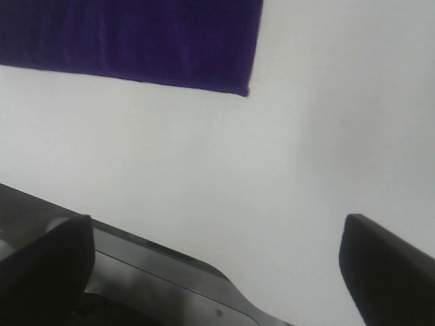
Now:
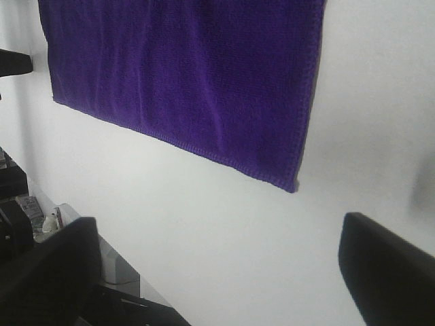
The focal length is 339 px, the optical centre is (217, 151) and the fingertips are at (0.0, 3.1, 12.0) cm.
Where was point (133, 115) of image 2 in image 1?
[90, 61]
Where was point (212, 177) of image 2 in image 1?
[178, 99]
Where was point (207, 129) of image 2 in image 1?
[173, 62]
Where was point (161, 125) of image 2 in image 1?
[125, 66]
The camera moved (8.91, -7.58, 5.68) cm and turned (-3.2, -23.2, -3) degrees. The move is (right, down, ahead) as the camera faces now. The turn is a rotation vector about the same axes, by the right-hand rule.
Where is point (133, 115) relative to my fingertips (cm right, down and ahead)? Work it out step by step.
In image 1: (90, 61)
Lens distortion: small
Without the rotation = (90, 61) rotated by (3.2, 23.2, 3) degrees = (237, 44)
Disparity in x = 237 − 133 = 104 px
Pixels from centre = 237 − 217 = 20 px
Depth = (focal length × move right − pixels from centre × move ahead) / disparity = (339 × 8.91 − 20 × 5.68) / 104 = (3020.49 − 113.6) / 104 = 2906.89 / 104 = 28.0 cm
Right of the camera = (x − centre x) × depth / focal length = (133 − 217) × 28.0 / 339 = -6.9 cm
Down from the camera = (y − centre y) × depth / focal length = (115 − 151) × 28.0 / 339 = -3.0 cm
From the fingertips = (right, down, depth) − fingertips = (-6.9, -3.0, 28.0) − (0.0, 3.1, 12.0) = (-6.9, -6.1, 16.0) cm
Between the fingers? no
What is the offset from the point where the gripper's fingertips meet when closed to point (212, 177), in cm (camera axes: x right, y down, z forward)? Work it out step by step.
In image 1: (178, 99)
Lens distortion: small
Without the rotation = (178, 99) rotated by (3.2, 23.2, 3) degrees = (322, 78)
Disparity in x = 322 − 212 = 110 px
Pixels from centre = 322 − 217 = 105 px
Depth = (focal length × move right − pixels from centre × move ahead) / disparity = (339 × 8.91 − 105 × 5.68) / 110 = (3020.49 − 596.4) / 110 = 2424.09 / 110 = 22.0 cm
Right of the camera = (x − centre x) × depth / focal length = (212 − 217) × 22.0 / 339 = -0.3 cm
Down from the camera = (y − centre y) × depth / focal length = (177 − 151) × 22.0 / 339 = 1.7 cm
From the fingertips = (right, down, depth) − fingertips = (-0.3, 1.7, 22.0) − (0.0, 3.1, 12.0) = (-0.3, -1.4, 10.0) cm
Between the fingers? no
